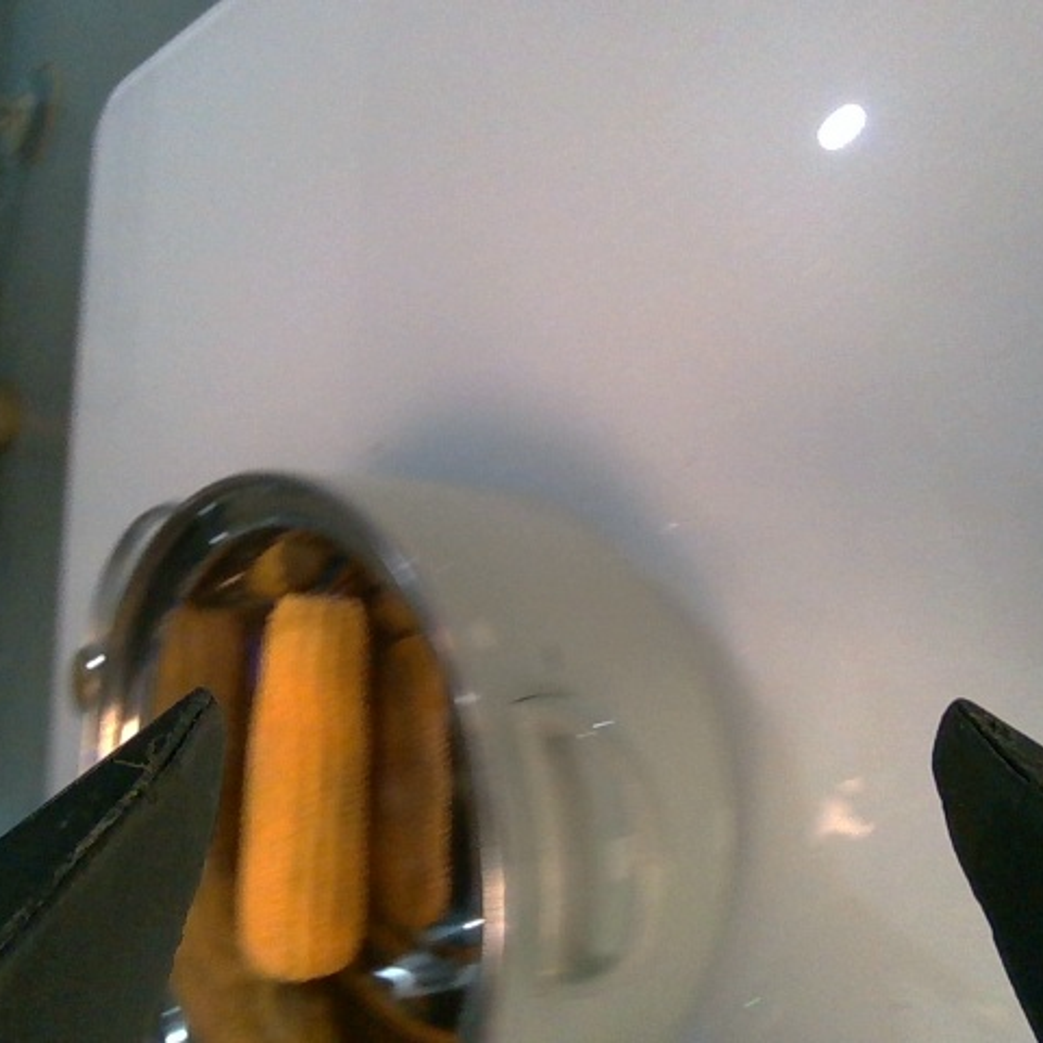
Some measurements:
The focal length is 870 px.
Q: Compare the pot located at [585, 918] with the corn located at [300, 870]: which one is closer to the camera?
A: That's the pot.
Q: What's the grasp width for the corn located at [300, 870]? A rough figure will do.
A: About 5 centimeters.
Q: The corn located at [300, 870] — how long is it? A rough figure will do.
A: Somewhere around 14 centimeters.
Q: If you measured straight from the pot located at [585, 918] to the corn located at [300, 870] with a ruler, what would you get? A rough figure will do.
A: Straight line: 14 centimeters.
